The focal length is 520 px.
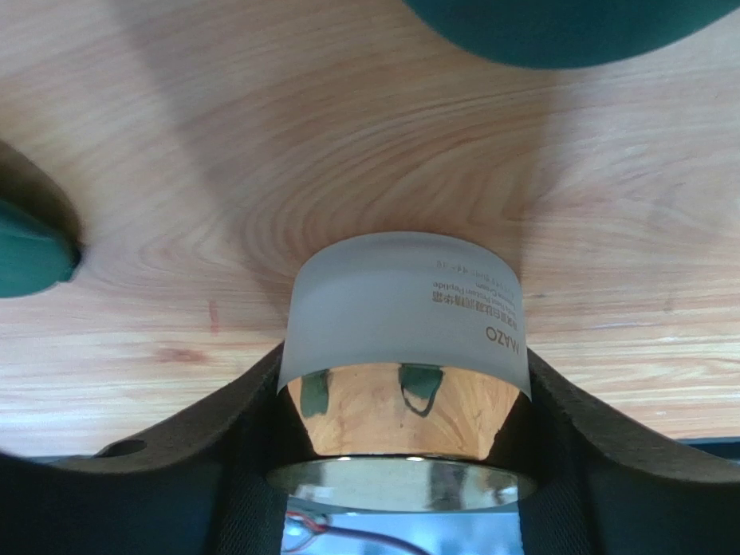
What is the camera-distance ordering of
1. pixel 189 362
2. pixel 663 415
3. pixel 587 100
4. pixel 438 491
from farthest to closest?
pixel 663 415
pixel 189 362
pixel 438 491
pixel 587 100

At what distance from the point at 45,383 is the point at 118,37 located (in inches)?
6.62

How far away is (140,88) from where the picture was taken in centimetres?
8.3

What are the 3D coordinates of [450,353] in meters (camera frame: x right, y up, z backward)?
(0.015, -0.014, -0.095)

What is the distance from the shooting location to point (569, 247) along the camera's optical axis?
11.0cm

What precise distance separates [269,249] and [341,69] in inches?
1.98

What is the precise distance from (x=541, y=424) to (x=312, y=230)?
61 millimetres

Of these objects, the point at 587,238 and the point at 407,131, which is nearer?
the point at 407,131

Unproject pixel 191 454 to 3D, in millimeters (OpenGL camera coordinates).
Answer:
(-24, -24, -72)

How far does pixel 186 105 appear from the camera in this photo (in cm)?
8.6

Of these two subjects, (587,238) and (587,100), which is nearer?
(587,100)

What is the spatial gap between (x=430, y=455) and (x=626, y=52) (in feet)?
0.223

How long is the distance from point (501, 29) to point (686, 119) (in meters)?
0.038

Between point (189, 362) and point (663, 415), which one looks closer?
point (189, 362)

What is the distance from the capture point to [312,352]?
0.334ft

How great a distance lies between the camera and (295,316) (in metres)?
0.113

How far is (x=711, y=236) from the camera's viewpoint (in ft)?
0.340

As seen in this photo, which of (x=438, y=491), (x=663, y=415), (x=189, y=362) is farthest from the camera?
(x=663, y=415)

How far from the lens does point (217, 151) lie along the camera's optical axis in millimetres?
94

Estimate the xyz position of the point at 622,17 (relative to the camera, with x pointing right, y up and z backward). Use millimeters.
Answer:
(31, 32, -61)

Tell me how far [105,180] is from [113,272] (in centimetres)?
3.5

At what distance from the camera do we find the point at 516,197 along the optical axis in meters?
0.098

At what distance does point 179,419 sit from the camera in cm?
9.2
